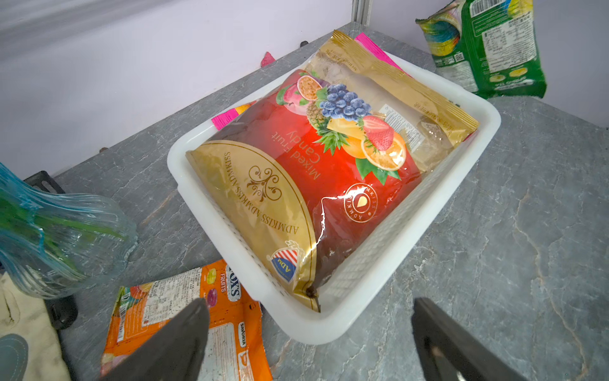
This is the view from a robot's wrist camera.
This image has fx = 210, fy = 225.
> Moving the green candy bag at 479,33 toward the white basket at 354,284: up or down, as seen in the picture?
down
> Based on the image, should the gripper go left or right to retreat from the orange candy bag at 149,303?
right
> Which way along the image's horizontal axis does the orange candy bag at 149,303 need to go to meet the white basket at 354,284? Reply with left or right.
right
